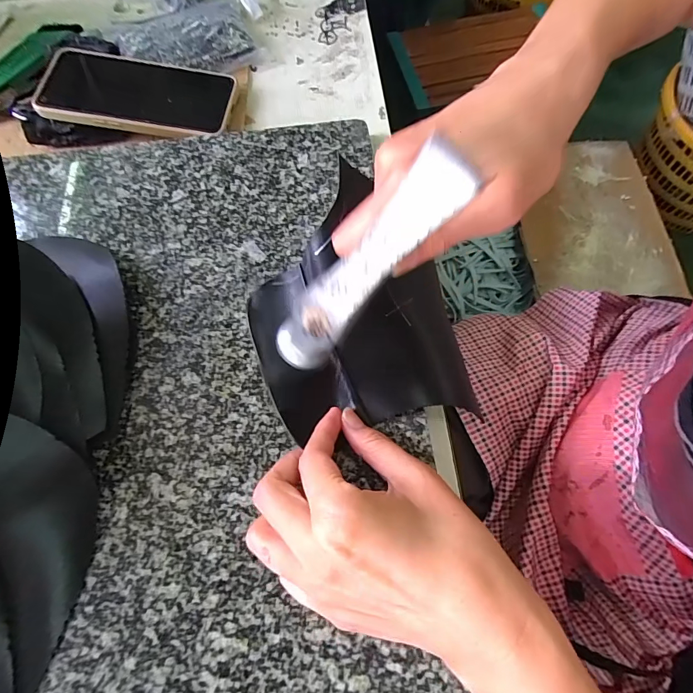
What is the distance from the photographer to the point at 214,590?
0.221 m

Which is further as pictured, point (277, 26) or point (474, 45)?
point (474, 45)

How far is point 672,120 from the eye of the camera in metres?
1.091

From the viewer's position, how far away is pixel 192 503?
23.7 cm

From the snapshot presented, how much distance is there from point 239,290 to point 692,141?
1379mm

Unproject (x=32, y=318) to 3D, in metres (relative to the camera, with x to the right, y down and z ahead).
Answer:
(-0.198, -0.017, 0.252)

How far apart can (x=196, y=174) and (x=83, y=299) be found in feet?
0.442

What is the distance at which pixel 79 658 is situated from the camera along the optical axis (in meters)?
0.211

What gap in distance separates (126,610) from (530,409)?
34.1cm

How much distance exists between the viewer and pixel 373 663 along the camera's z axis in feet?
0.680

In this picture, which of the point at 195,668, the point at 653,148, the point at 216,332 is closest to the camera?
the point at 195,668

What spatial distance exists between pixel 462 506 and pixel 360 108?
0.354 meters

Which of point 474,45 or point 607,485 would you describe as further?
point 474,45

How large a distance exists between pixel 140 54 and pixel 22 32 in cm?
16.1

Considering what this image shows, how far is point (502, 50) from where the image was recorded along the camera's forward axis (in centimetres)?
82.4

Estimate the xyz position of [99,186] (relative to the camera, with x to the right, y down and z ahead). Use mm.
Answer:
(-201, -130, 325)

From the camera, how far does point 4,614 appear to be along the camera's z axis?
0.206 meters

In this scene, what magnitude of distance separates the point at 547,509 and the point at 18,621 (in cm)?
35.7

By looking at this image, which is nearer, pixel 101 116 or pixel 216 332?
pixel 216 332

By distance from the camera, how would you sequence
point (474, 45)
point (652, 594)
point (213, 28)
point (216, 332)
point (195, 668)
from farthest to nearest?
1. point (474, 45)
2. point (213, 28)
3. point (652, 594)
4. point (216, 332)
5. point (195, 668)

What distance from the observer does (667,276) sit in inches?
33.92

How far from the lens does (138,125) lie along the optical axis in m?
0.345

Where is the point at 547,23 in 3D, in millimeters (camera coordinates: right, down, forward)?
(111, -178, 220)
